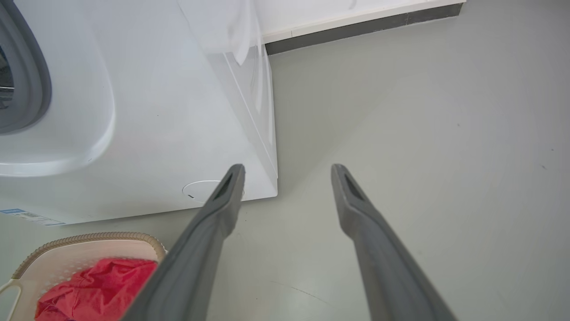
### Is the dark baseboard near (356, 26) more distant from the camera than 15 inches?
yes

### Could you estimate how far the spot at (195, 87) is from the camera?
about 8.7 inches

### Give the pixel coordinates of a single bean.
not found

